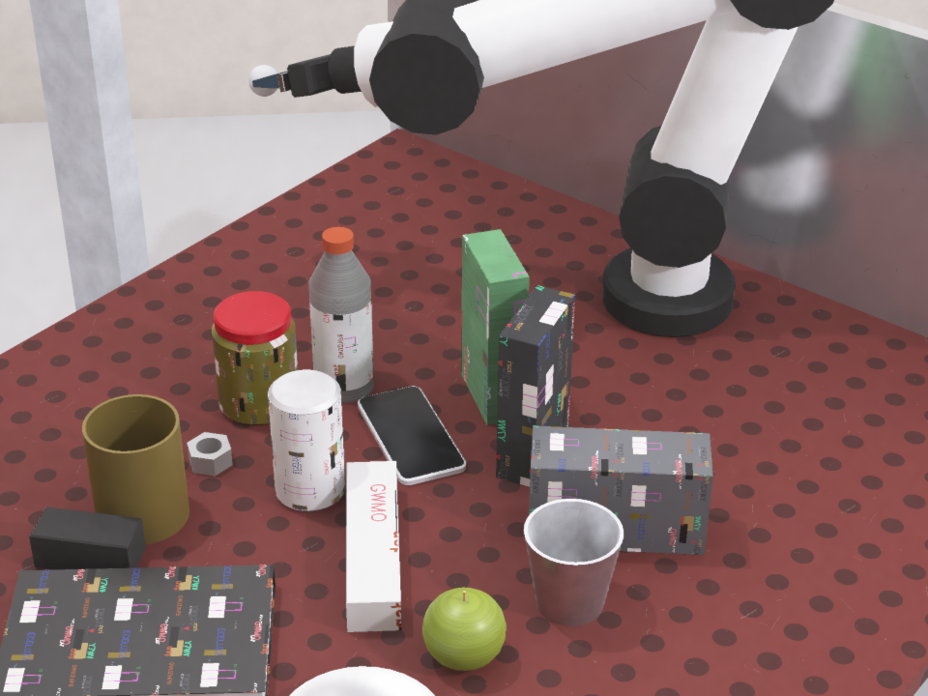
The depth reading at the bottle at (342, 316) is 1.71 metres.
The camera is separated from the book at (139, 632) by 1.47 metres.
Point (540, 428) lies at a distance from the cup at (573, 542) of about 0.11 metres.
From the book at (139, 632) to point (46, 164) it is 2.43 metres.
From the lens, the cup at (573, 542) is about 1.54 metres away.
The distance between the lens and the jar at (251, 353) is 1.68 metres.
